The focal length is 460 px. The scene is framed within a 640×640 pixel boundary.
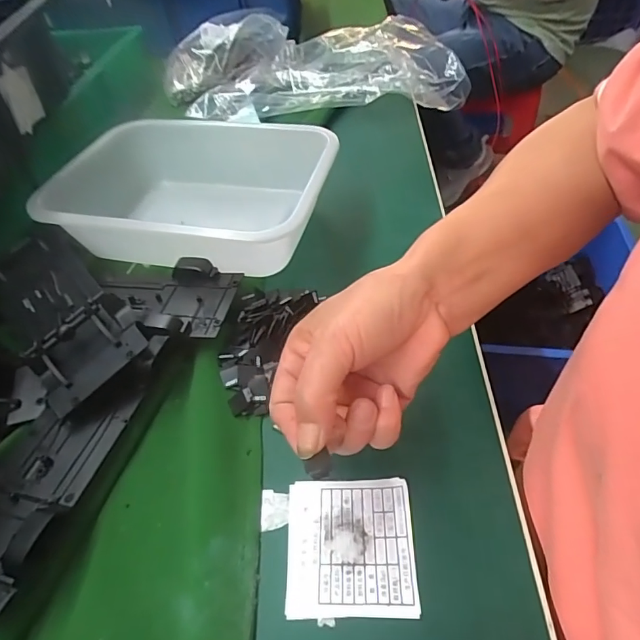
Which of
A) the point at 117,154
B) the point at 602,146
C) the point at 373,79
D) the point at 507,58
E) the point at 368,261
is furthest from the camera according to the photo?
the point at 507,58

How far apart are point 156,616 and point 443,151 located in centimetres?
139.3

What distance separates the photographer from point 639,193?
268 millimetres

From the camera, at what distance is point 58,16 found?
77.8 centimetres

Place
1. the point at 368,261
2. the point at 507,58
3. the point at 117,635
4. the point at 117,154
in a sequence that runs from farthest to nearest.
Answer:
the point at 507,58, the point at 368,261, the point at 117,154, the point at 117,635

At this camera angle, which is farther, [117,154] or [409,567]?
[117,154]

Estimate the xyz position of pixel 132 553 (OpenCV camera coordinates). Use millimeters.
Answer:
(-105, 131, 257)

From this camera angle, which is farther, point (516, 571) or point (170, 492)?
point (170, 492)

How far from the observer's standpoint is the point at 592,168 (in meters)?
0.27

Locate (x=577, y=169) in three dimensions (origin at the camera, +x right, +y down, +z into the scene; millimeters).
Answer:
(151, -88, 269)

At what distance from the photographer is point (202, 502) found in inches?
10.61

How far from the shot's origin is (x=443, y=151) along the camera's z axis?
1.38m

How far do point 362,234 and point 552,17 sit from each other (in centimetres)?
97.4

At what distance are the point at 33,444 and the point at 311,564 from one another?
19.4cm

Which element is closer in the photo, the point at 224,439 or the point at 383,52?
the point at 224,439

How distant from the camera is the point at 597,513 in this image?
0.20 meters

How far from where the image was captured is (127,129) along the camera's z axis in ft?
1.63

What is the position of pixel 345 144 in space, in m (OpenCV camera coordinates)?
(0.036, -0.248, 0.649)

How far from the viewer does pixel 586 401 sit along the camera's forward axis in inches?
7.85

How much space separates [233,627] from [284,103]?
60.3cm

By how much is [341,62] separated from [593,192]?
1.662ft

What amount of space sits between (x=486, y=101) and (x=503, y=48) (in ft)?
0.43

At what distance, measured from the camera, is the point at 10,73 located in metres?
0.42
